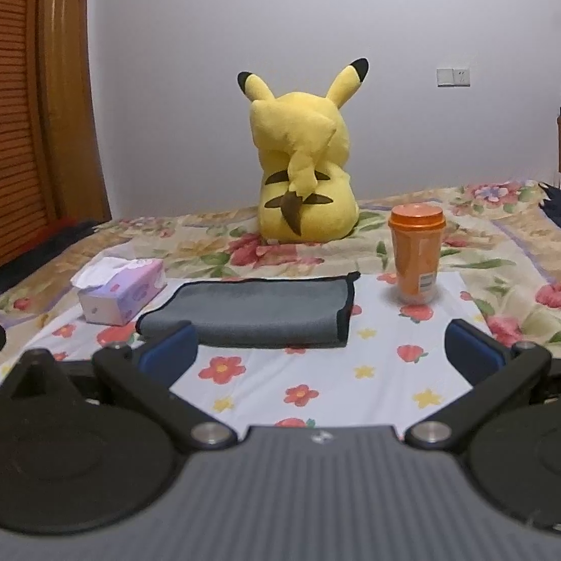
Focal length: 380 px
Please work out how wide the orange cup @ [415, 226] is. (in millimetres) 65 millimetres
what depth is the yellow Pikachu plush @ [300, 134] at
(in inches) 31 inches
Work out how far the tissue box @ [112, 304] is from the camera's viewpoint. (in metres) 0.52 metres
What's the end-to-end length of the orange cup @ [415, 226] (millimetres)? 146 millimetres
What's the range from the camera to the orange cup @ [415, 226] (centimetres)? 49 centimetres
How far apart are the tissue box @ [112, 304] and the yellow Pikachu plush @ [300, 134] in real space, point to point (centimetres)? 51 centimetres
